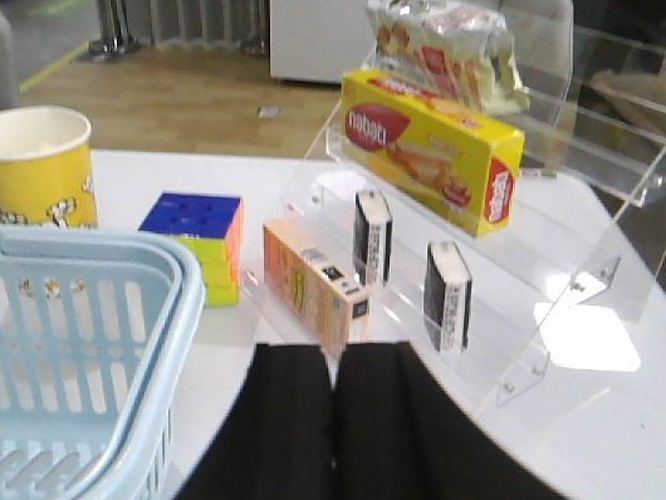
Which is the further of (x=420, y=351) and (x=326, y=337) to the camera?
(x=326, y=337)

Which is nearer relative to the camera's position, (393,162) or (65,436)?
(65,436)

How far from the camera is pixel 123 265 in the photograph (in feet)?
1.39

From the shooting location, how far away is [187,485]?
7.7 cm

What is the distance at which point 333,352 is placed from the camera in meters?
0.58

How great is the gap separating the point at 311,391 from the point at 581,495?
467 millimetres

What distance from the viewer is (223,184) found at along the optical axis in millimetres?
872

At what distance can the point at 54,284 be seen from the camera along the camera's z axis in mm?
442

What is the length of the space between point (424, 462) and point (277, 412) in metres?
0.02

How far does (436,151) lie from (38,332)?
0.34 metres

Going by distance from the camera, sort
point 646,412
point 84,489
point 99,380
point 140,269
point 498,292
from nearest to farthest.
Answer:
point 84,489 → point 140,269 → point 99,380 → point 646,412 → point 498,292

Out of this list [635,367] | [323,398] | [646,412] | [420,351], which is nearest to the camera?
[323,398]

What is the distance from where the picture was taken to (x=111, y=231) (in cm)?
42.4

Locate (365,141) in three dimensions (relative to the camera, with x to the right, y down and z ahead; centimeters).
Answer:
(3.1, -10.4, 58.9)

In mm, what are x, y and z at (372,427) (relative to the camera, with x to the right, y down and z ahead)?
(6, 26, 91)

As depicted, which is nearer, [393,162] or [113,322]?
[113,322]

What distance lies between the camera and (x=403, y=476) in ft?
0.27

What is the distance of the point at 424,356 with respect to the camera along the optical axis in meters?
0.52

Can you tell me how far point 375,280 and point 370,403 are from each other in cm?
46.5

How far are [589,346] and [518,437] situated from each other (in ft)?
0.50

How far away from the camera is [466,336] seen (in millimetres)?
498

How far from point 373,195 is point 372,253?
0.06m

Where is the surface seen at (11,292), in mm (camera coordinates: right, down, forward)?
(-225, 29, 435)
